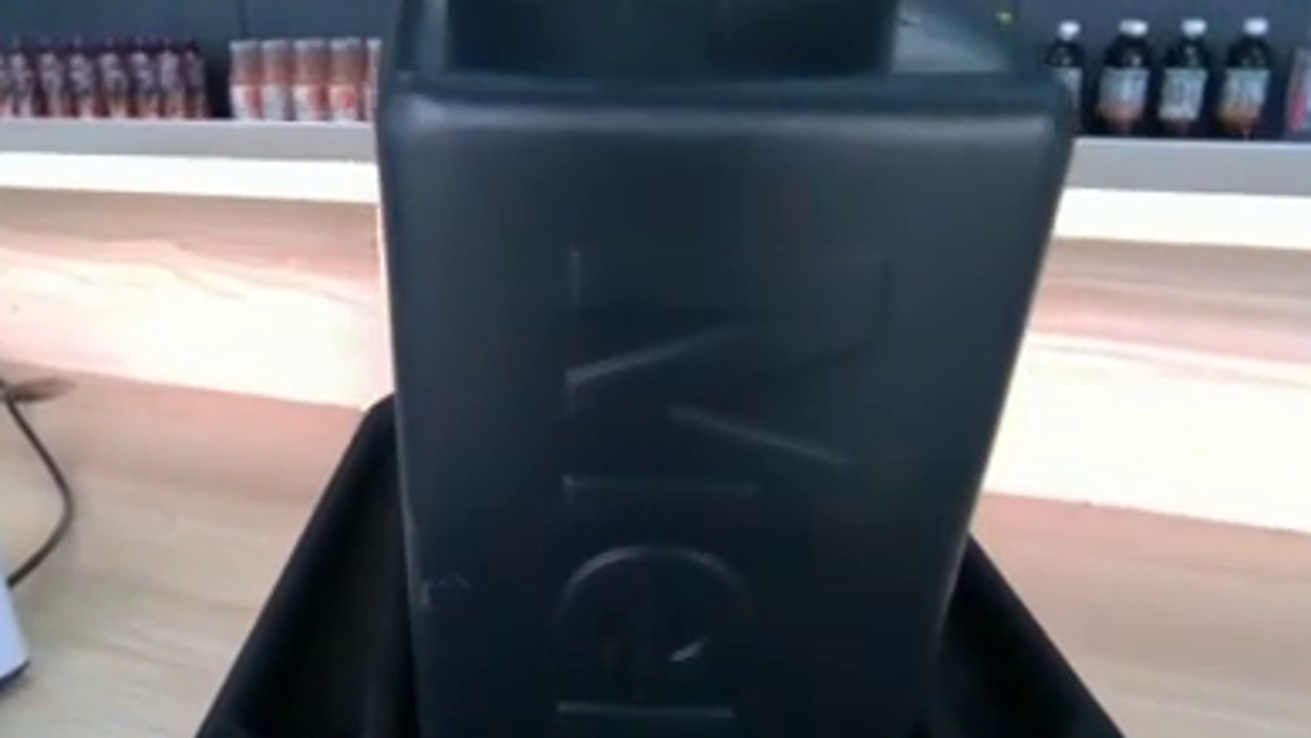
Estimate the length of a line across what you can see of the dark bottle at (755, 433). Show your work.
True span ~ 3.5 cm
Edge pixels: (399, 433), (992, 433)
Span in pixels = 992 - 399 = 593 px
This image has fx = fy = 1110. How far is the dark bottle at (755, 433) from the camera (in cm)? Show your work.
Distance = focal length * true span / span in pixels = 1110 * 3.5 / 593 = 6.6 cm
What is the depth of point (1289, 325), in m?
0.461
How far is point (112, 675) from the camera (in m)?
0.444
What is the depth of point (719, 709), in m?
0.076
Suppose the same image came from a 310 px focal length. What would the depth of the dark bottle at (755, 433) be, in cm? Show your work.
Distance = focal length * true span / span in pixels = 310 * 3.5 / 593 = 1.8 cm
